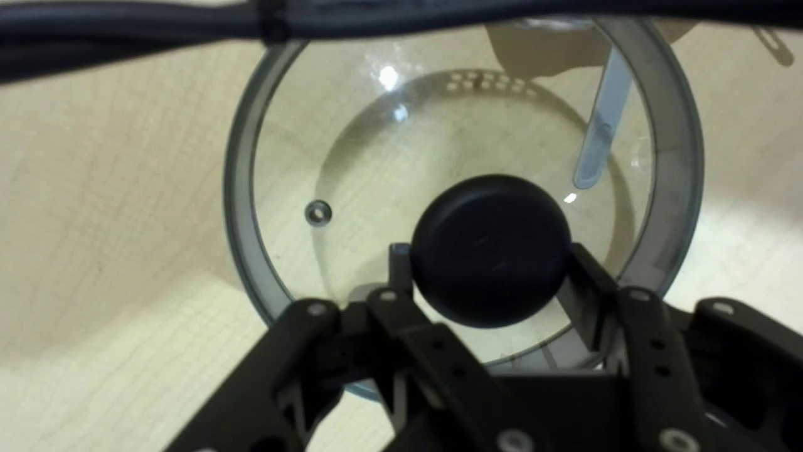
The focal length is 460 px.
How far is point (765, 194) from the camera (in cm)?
34.3
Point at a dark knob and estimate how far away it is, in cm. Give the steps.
Position in the image: (492, 238)
Endpoints: (424, 296), (559, 206)
Span in pixels = √((559 - 424)² + (296 - 206)²) = 162 px
Real span ≈ 5.3 cm
Depth = focal length · real span / span in pixels = 460 · 5.3 / 162 = 15.0 cm
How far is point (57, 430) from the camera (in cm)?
32.6
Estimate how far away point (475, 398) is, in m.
0.079
